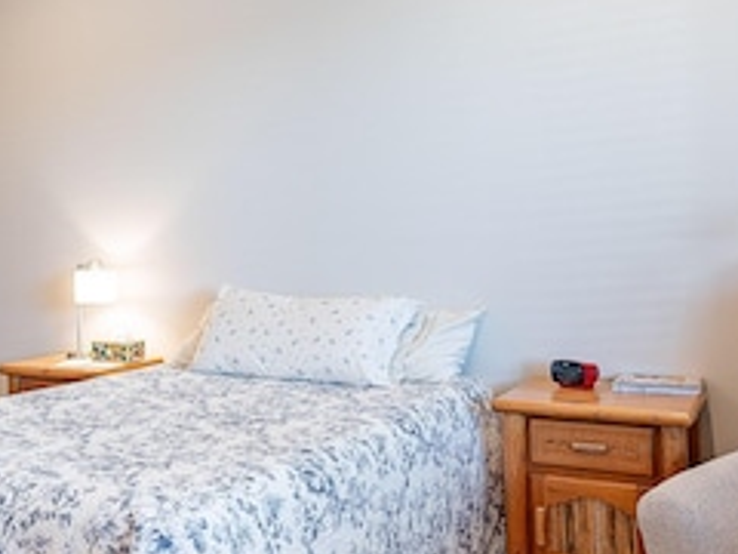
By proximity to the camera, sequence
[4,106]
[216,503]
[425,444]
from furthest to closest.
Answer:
[4,106]
[425,444]
[216,503]

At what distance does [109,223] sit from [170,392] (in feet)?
4.67

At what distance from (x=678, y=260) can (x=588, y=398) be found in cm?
58

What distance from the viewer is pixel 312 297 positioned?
3.59 m

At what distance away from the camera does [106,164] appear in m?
4.09

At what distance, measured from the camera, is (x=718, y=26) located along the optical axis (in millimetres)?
3063

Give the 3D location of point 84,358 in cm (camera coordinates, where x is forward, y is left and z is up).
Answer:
(396, 132, -37)

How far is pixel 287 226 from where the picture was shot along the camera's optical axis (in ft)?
12.2

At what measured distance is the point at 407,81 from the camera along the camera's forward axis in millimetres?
3479

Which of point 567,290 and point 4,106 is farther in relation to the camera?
point 4,106

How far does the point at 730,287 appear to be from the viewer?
3.07 meters

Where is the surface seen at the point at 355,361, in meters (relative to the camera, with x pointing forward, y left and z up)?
(3.10, 0.07, -0.29)

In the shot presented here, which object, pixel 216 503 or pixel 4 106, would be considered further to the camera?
pixel 4 106

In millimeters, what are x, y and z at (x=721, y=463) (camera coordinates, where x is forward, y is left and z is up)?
(2269, -813, -443)

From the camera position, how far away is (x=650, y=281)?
3154 millimetres

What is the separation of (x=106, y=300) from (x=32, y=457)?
202 centimetres

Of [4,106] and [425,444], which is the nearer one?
[425,444]

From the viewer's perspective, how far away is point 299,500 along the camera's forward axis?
194 cm

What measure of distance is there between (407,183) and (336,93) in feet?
1.55

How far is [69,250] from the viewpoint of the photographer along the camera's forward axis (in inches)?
166

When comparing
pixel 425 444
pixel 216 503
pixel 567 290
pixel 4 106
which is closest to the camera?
pixel 216 503

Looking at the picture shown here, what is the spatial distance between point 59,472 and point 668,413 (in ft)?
5.67

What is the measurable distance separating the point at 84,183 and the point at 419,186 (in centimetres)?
169
